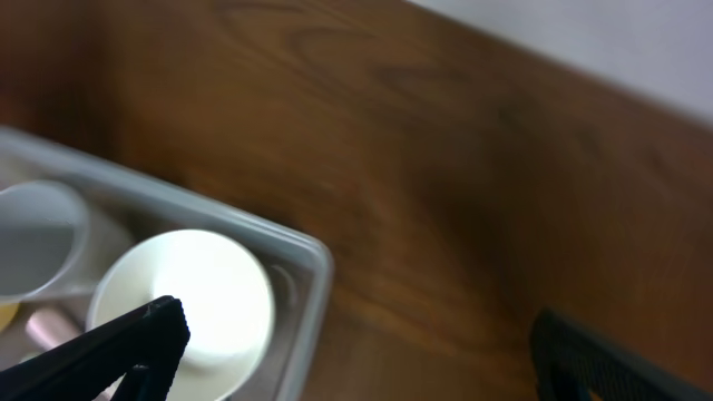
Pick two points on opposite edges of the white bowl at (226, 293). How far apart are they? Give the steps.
Physical span ≈ 12.0 cm
Edge pixels: (127, 252), (255, 368)
Apparent span = √((255 − 127)² + (368 − 252)²) = 173 px
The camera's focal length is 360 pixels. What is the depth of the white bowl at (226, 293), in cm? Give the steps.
Depth = focal length × physical span ÷ apparent span = 360 × 12.0 ÷ 173 = 25.0 cm
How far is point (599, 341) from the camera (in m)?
0.072
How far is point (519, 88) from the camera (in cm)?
39.9
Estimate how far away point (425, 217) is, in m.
0.349
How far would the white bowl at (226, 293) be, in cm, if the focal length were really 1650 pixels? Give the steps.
Depth = focal length × physical span ÷ apparent span = 1650 × 12.0 ÷ 173 = 114.5 cm
